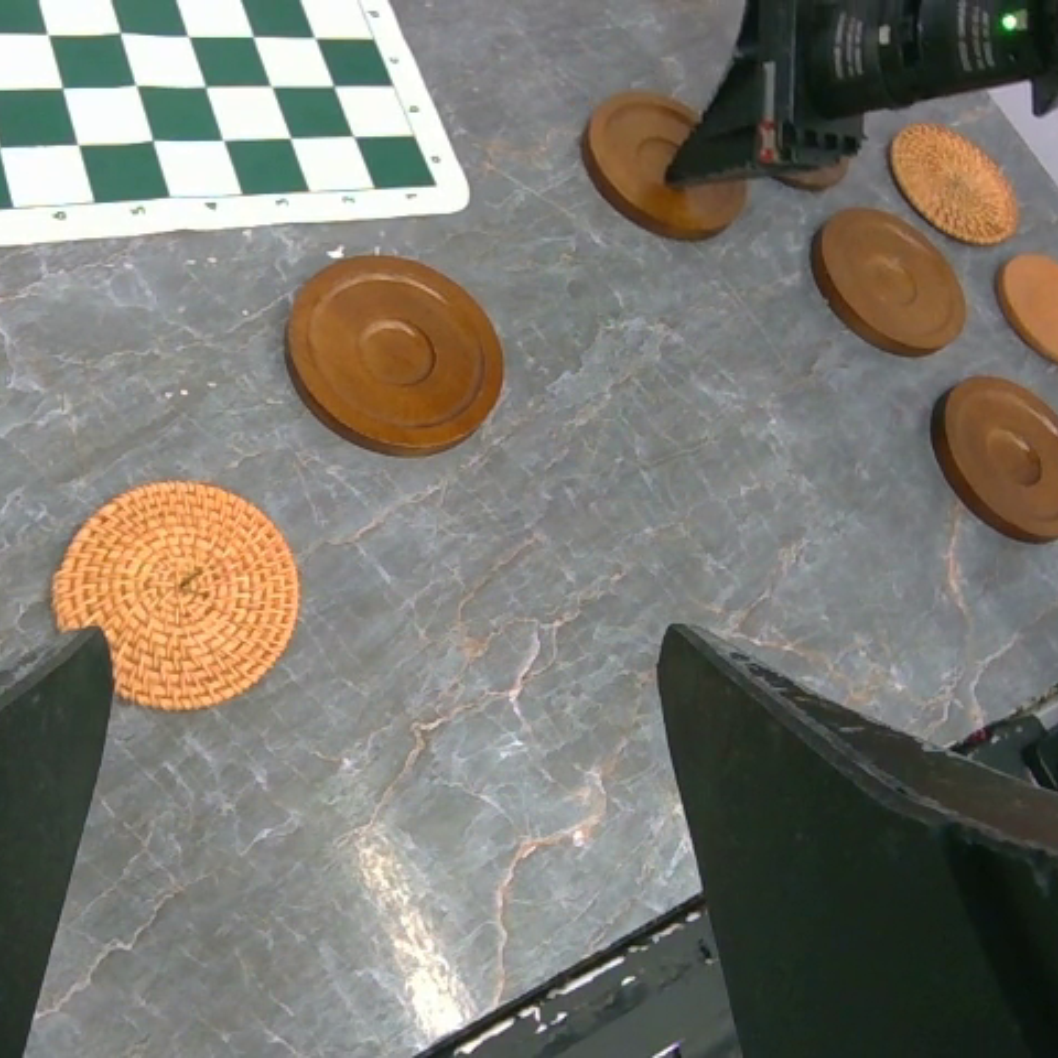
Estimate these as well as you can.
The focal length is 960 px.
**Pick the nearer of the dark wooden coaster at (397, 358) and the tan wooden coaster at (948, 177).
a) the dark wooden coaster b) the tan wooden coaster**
a) the dark wooden coaster

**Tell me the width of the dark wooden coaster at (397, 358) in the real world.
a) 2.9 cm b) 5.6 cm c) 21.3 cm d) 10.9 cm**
d) 10.9 cm

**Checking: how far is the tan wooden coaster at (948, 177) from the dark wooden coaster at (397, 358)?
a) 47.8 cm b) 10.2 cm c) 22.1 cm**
a) 47.8 cm

